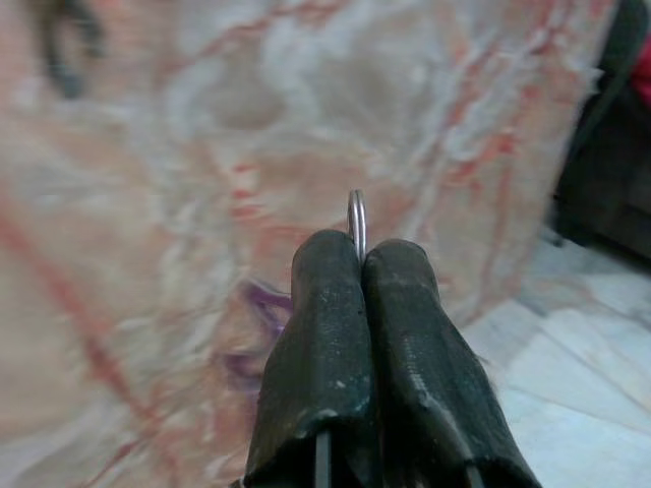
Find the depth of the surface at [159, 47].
The surface at [159, 47] appears at a camera distance of 279 millimetres.
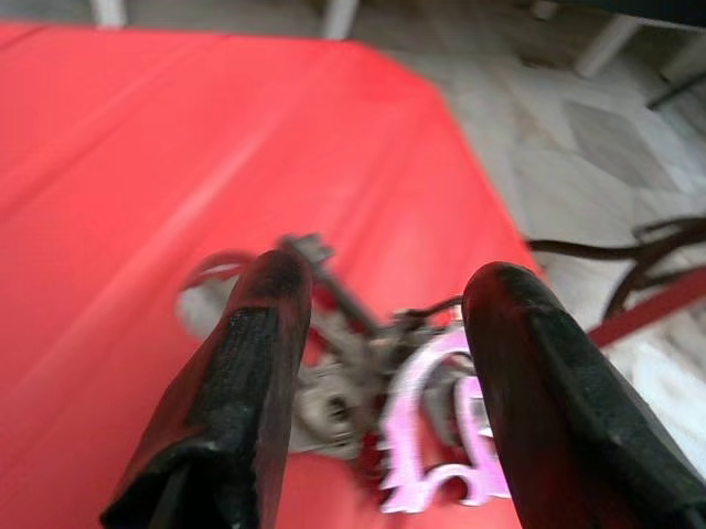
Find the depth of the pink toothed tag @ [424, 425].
The pink toothed tag @ [424, 425] appears at a camera distance of 147 millimetres.
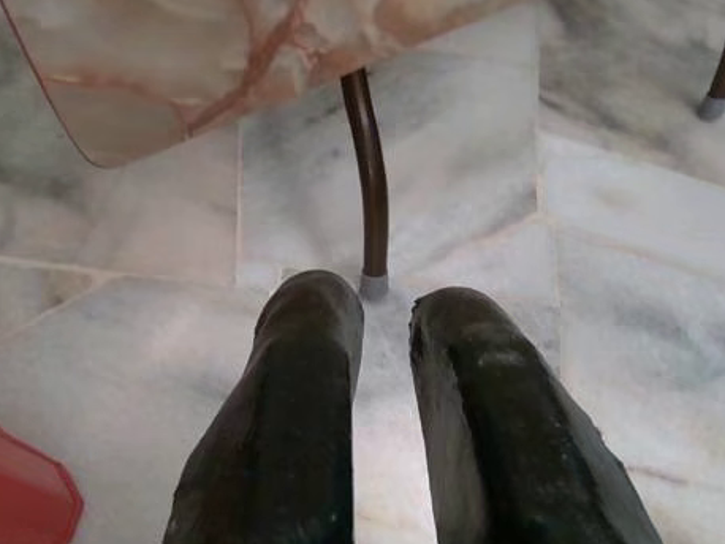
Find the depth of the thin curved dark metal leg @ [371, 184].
The thin curved dark metal leg @ [371, 184] appears at a camera distance of 540 millimetres.
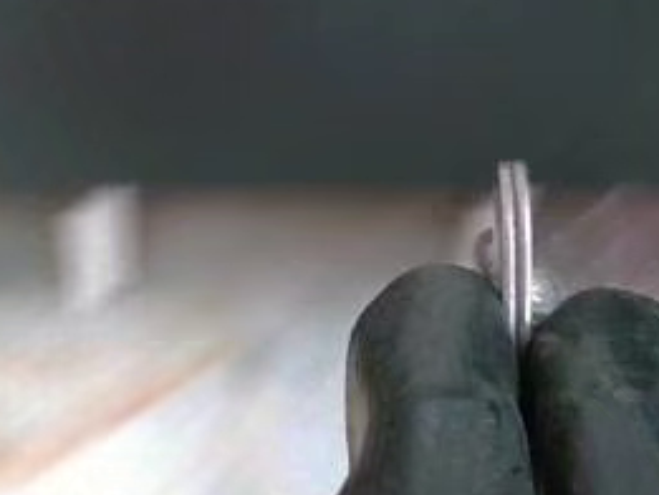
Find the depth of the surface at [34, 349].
The surface at [34, 349] appears at a camera distance of 1030 millimetres.
